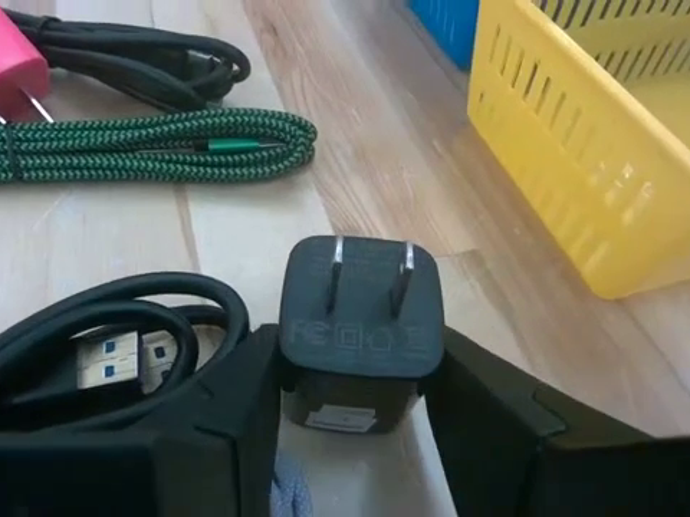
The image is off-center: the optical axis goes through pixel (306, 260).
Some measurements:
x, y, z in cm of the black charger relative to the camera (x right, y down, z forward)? (1.0, 1.2, 9.1)
